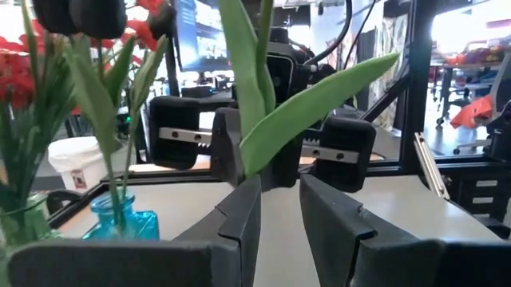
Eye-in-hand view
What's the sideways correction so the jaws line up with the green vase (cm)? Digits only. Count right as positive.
-26.3
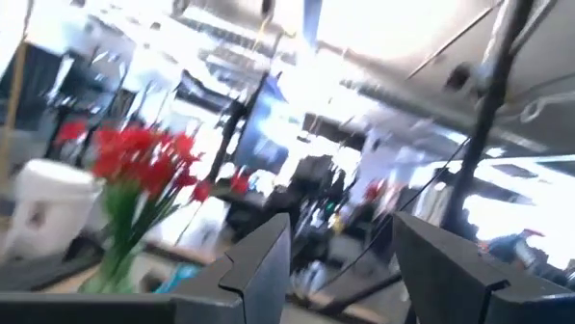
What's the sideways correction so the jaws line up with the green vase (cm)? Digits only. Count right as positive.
-28.4
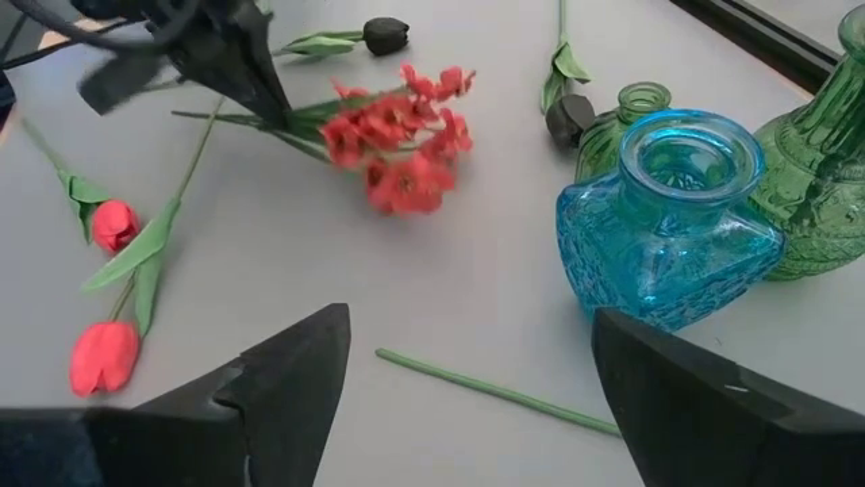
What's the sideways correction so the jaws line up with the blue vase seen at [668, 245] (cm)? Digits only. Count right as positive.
7.7
